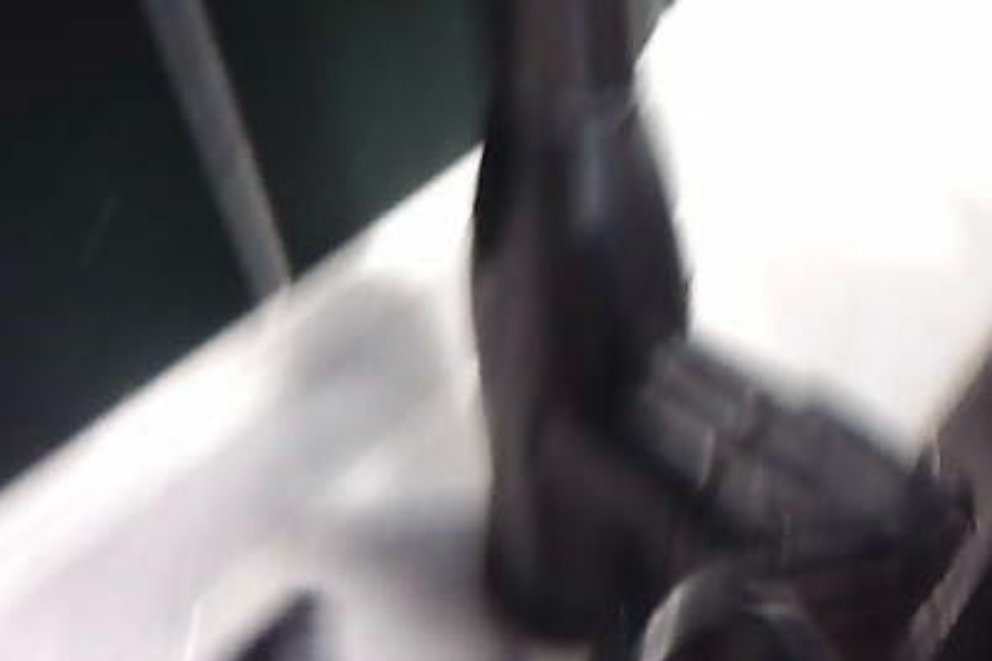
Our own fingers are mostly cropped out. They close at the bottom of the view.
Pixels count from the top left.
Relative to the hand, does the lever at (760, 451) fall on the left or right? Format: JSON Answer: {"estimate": "right"}
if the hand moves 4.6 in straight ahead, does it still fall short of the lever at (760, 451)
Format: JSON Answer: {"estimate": false}
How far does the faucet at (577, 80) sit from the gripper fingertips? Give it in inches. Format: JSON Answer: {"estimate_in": 3.1}
